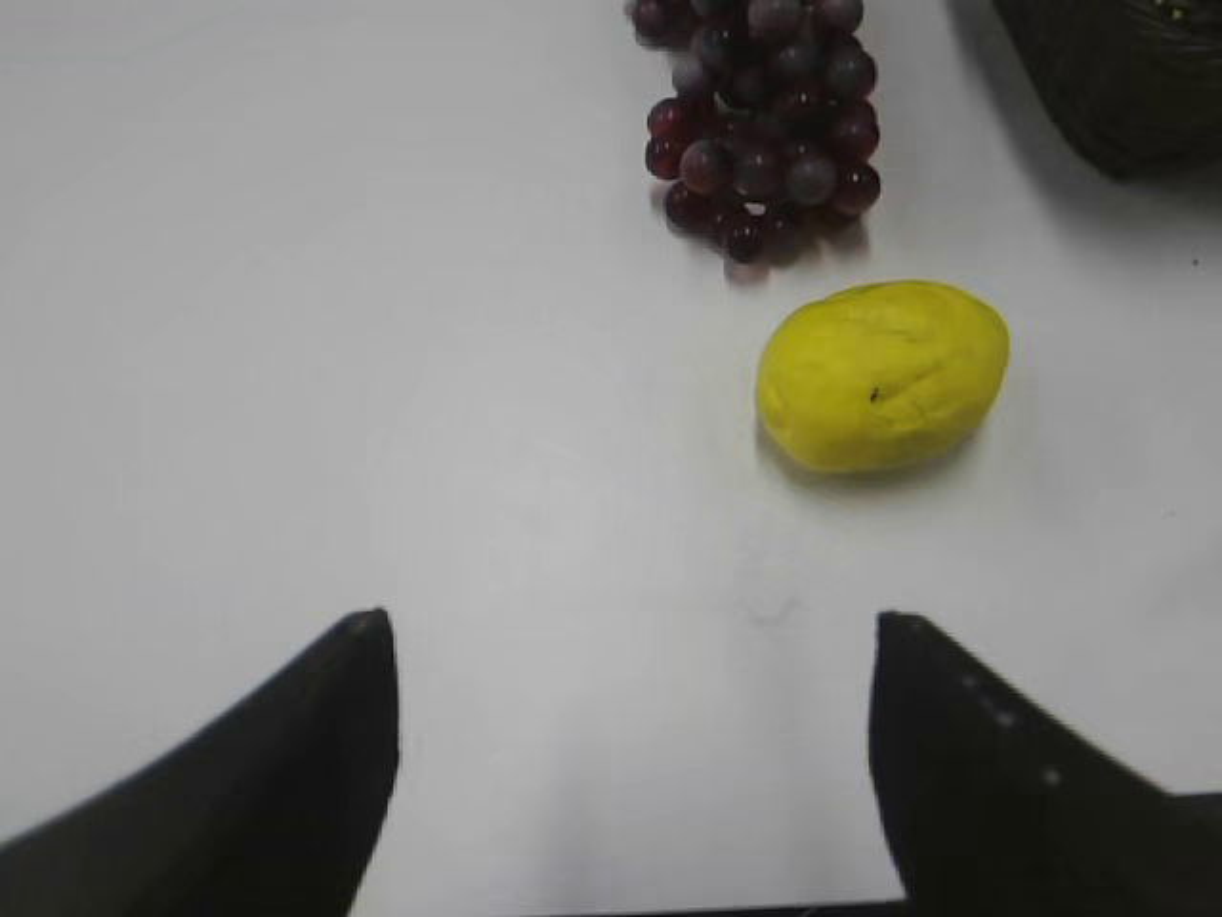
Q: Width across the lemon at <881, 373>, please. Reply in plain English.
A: That'd be about 0.079 m.
